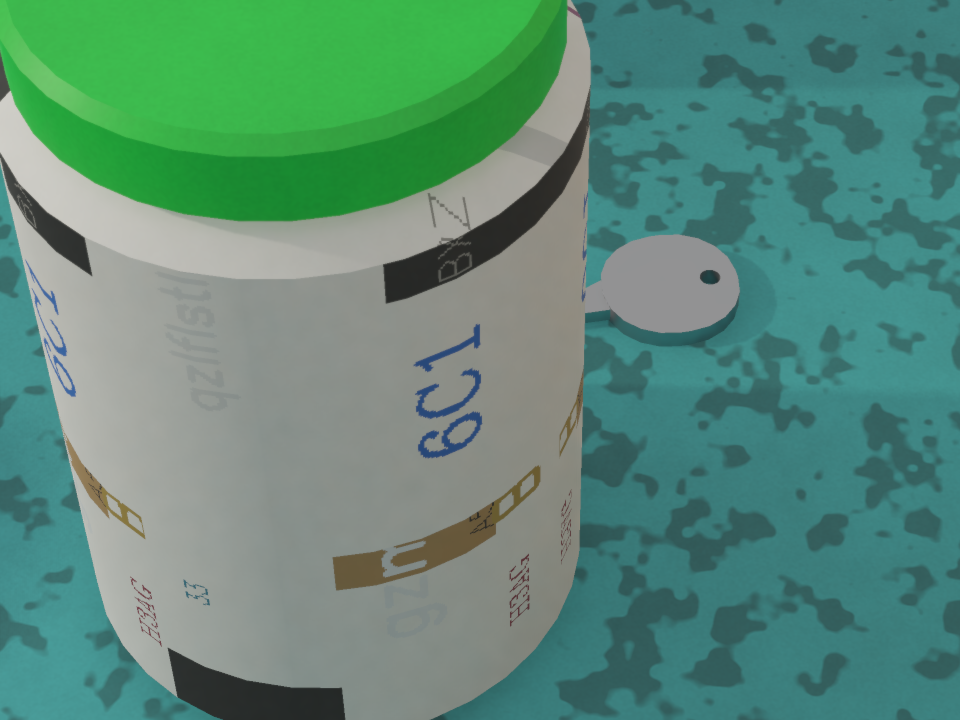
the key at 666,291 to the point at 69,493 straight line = 119 millimetres
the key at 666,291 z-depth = 439 millimetres
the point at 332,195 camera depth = 286 millimetres
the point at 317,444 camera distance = 315 millimetres
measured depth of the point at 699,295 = 438 millimetres
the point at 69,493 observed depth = 412 millimetres
